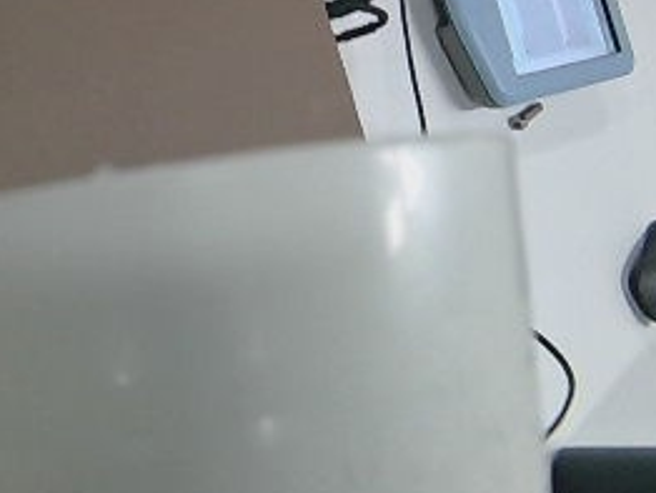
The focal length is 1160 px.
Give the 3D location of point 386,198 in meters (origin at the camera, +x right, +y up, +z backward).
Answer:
(0.006, 0.005, -0.132)

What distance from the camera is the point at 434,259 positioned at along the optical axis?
13.5 cm

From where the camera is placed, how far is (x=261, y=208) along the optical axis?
128 millimetres

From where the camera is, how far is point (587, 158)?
38.16 inches

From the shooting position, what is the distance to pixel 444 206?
0.137m

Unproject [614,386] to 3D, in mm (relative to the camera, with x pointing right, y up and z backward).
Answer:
(215, -104, -946)

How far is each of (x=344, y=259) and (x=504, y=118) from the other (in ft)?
2.549

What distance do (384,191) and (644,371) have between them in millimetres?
889

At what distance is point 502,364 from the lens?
0.482 feet

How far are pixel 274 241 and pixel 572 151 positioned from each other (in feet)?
2.799

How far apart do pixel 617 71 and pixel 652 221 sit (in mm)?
142

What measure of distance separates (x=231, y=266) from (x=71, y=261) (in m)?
0.018

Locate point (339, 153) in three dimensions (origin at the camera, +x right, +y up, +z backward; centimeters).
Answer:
(0.1, 1.1, -13.3)

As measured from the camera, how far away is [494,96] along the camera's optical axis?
84.2 cm

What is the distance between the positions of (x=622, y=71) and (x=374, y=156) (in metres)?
0.877

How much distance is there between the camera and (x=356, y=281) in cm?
13.2

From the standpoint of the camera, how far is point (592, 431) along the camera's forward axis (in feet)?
2.989

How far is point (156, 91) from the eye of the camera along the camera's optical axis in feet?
1.633
